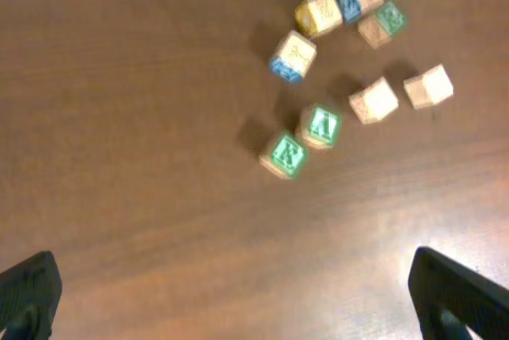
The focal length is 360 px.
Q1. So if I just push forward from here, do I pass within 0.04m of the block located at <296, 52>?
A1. No

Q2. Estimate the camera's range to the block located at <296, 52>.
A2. Approx. 0.339m

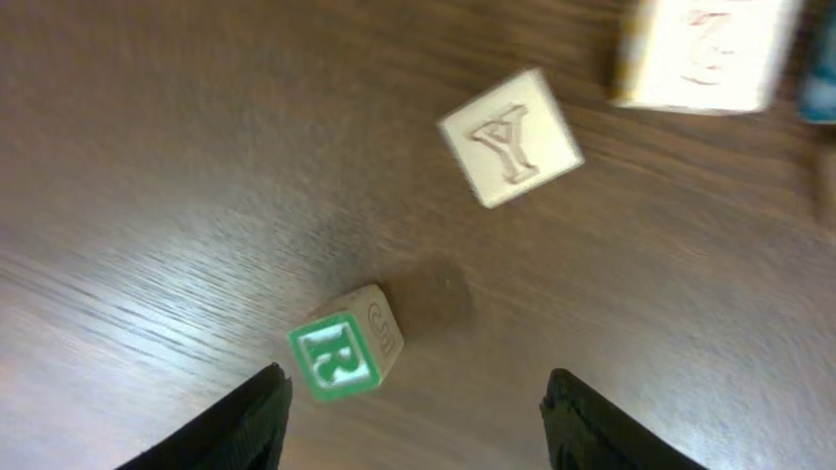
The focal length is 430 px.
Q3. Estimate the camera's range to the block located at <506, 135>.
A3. Approx. 0.123m

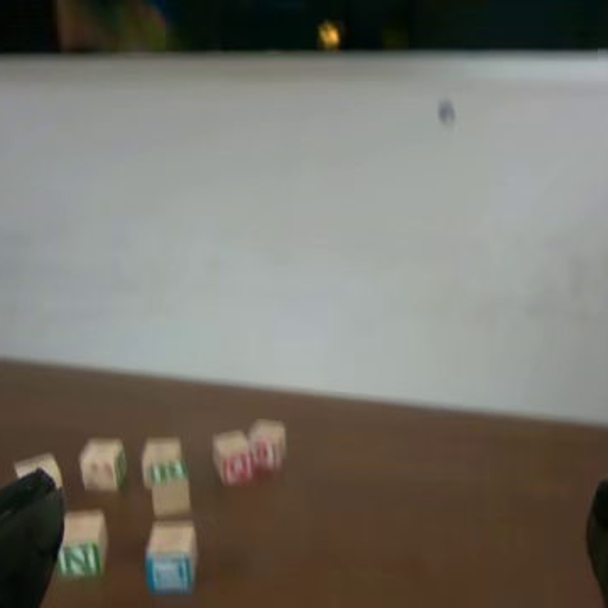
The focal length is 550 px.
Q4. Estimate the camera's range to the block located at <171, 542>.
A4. Approx. 0.387m

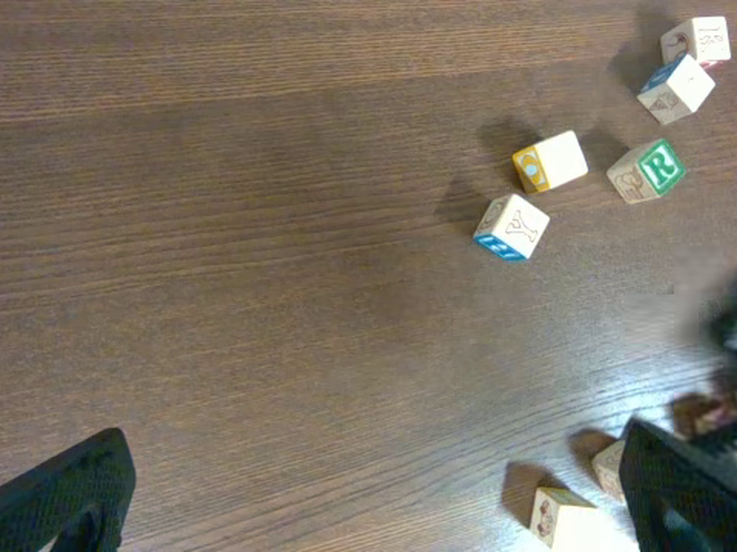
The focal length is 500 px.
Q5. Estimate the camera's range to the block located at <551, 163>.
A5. Approx. 0.317m

